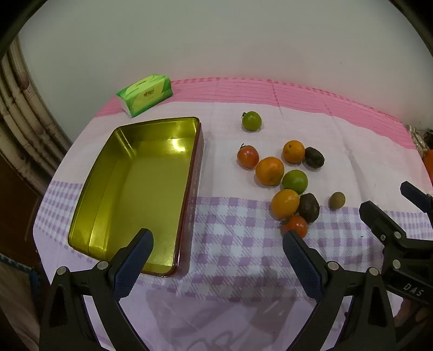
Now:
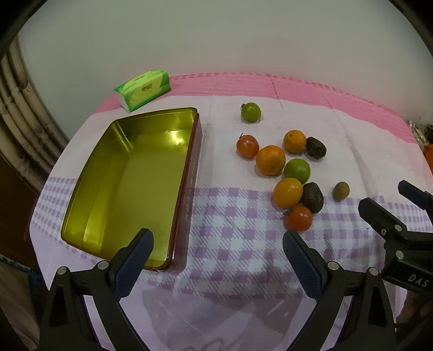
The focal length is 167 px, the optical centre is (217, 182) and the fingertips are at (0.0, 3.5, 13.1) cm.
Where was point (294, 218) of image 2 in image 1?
[290, 227]
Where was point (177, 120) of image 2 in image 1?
[179, 128]
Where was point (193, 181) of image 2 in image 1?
[195, 190]
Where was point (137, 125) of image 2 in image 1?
[140, 132]
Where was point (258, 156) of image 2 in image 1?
[257, 167]
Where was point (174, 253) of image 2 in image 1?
[179, 259]
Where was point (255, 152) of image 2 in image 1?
[255, 162]
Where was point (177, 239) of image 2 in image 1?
[182, 245]
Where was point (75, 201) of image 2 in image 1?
[81, 207]
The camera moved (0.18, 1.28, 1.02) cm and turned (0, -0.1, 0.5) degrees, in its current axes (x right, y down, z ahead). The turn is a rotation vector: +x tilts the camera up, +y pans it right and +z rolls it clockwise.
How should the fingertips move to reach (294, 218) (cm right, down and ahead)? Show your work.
In image 1: (290, 227)
Lens distortion: small
With the camera's turn undone = (290, 227) rotated by (0, 0.1, -0.5) degrees = (291, 226)
Disparity in y = 226 - 218 = 8 px, too small to triangulate
Depth by eye ≈ 16.4 cm
Right of the camera ≈ 8.3 cm
Down from the camera ≈ 3.9 cm
Offset = (right, down, depth) - fingertips = (8.3, 3.9, 16.4) - (0.0, 3.5, 13.1) = (8.3, 0.4, 3.3) cm
Between the fingers? no
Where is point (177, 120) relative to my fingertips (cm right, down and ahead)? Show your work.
In image 1: (179, 128)
Lens distortion: small
With the camera's turn undone = (179, 128) rotated by (0, 0.1, -0.5) degrees = (179, 128)
Disparity in y = 128 - 120 = 8 px, too small to triangulate
Depth by eye ≈ 26.2 cm
Right of the camera ≈ -6.8 cm
Down from the camera ≈ -10.6 cm
Offset = (right, down, depth) - fingertips = (-6.8, -10.6, 26.2) - (0.0, 3.5, 13.1) = (-6.8, -14.1, 13.1) cm
Between the fingers? no
